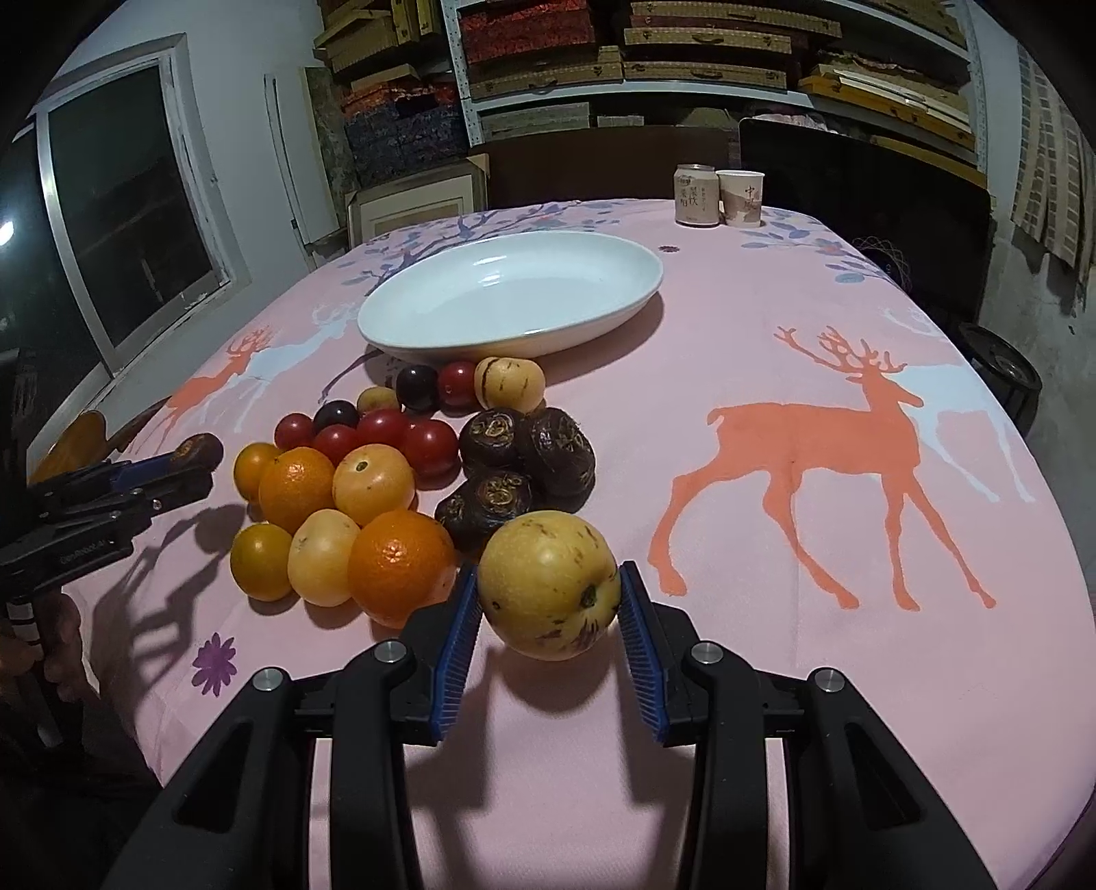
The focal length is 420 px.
### If you use the yellow speckled fruit near (548, 582) as a reference, is the paper cup near (740, 197) on the left or the right in the photo?
right

### Is the yellow speckled fruit near (548, 582) wider than 2 inches across? Return a boolean.
false

### To drag the yellow speckled fruit near (548, 582) across to the can near (696, 195), does it go up or down in the image?
up

### which direction in depth does the can near (696, 195) travel to get to the yellow speckled fruit near (548, 582): farther from the camera or closer to it?
closer

### The paper cup near (740, 197) stays put; to reach it, must the yellow speckled fruit near (548, 582) move farther from the camera or closer to it?
farther

### Which way, up or down in the image, would the yellow speckled fruit near (548, 582) have to slide to end up at the paper cup near (740, 197)?
up

